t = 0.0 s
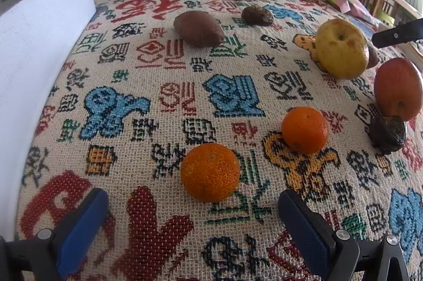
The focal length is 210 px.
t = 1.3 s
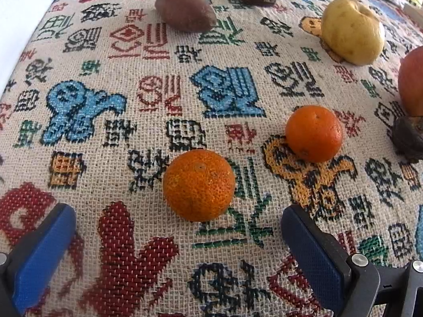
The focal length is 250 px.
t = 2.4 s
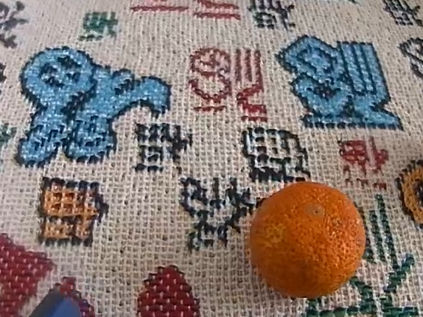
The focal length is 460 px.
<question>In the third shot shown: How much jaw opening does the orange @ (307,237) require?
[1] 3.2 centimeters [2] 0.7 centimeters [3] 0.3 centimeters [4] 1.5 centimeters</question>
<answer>[1]</answer>
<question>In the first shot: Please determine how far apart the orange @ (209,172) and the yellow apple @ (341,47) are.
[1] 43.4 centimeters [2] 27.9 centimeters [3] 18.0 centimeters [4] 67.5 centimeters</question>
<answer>[3]</answer>
